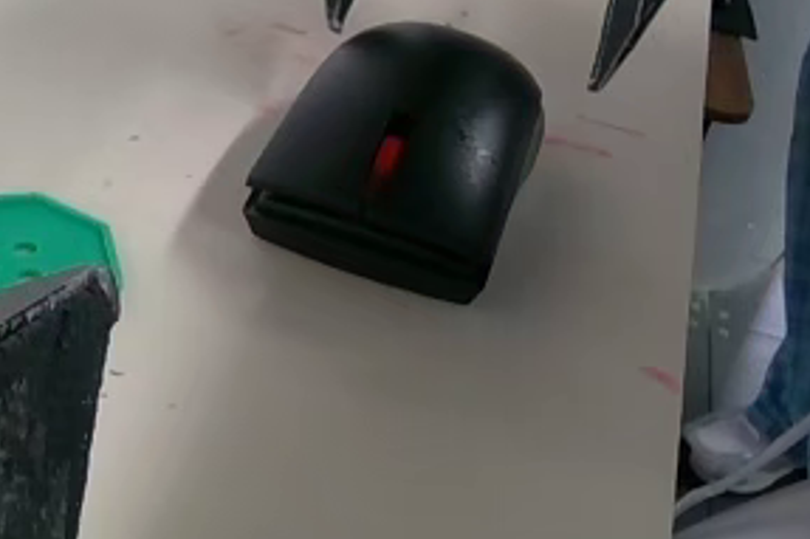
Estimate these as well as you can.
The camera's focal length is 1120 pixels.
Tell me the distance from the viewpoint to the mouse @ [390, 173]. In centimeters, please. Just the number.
25.0
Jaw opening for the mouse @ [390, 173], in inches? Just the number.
2.2
